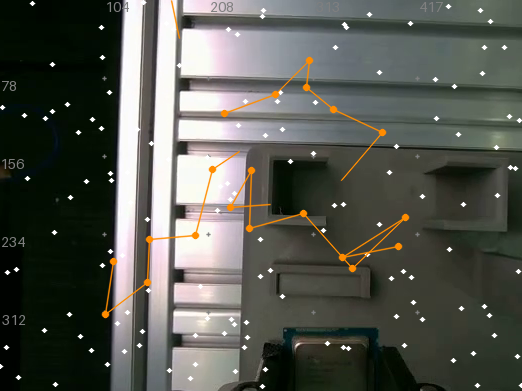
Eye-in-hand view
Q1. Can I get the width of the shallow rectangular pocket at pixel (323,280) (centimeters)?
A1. 1.8 centimeters

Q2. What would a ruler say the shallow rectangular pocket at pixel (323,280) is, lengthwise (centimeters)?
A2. 5.5 centimeters

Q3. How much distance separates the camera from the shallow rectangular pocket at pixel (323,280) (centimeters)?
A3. 23.0 centimeters

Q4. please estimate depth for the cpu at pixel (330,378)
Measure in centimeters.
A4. 14.8 centimeters

